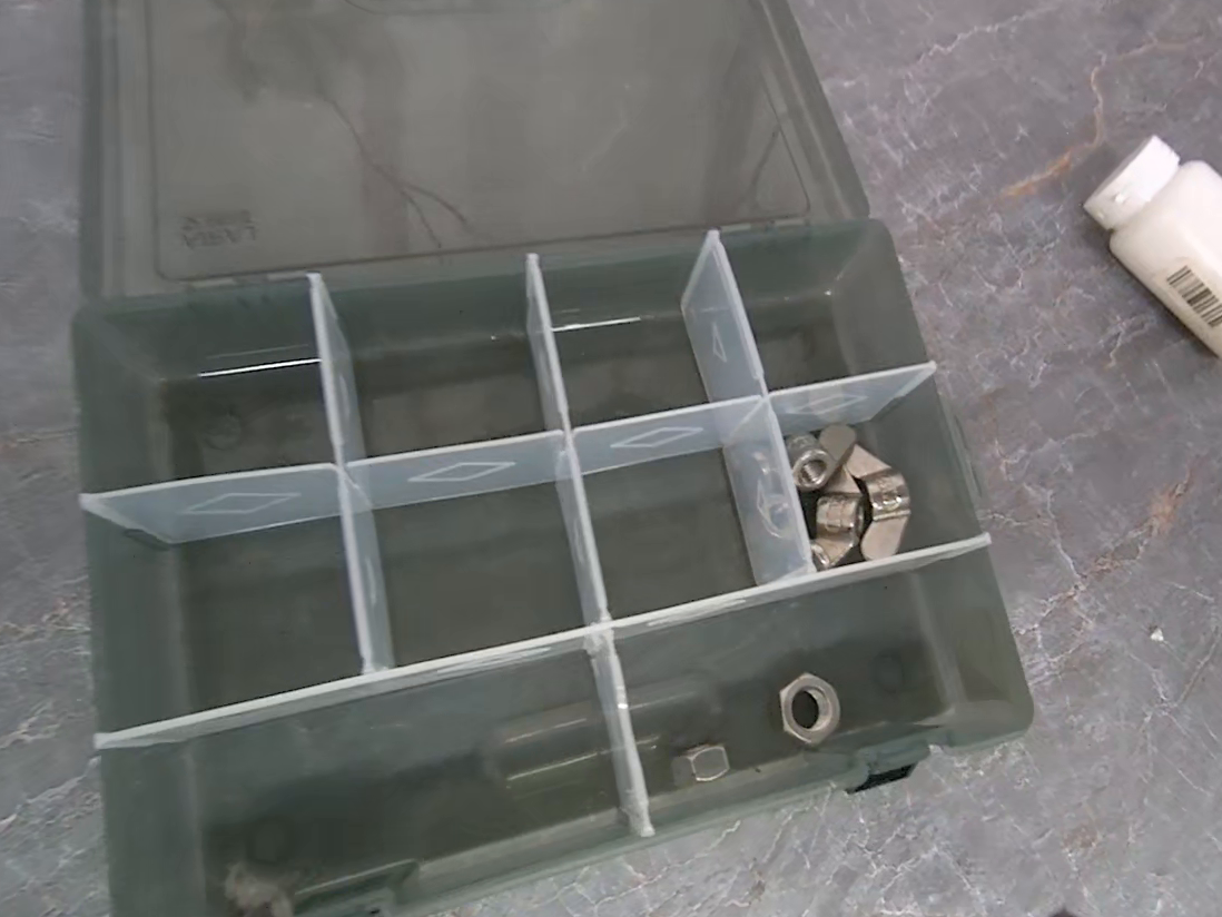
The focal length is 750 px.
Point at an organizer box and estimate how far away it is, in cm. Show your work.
Pixel: (995, 634)
Endpoints: (78, 454), (893, 245)
Apparent size = sqrt((893 - 78)^2 + (454 - 245)^2) = 841 px
True size ≈ 29.6 cm
Depth = focal length * true size / apparent size = 750 * 29.6 / 841 = 26.4 cm
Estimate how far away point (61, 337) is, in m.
0.28
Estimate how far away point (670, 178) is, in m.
0.34
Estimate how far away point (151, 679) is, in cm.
24.1
